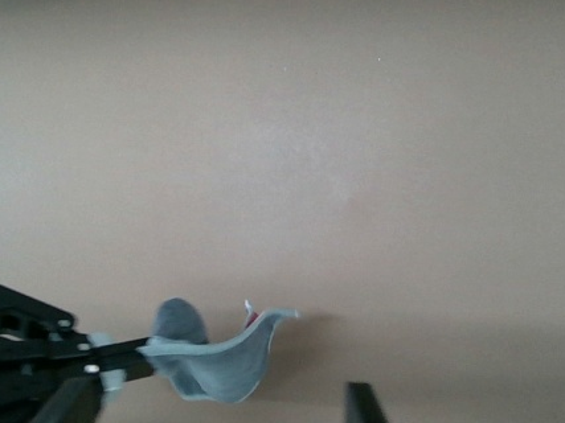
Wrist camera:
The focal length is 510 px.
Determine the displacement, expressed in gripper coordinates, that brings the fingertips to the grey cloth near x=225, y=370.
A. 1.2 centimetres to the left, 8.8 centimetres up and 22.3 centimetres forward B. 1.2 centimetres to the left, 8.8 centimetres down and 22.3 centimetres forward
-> B
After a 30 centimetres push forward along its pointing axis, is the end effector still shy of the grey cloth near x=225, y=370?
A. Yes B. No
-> B
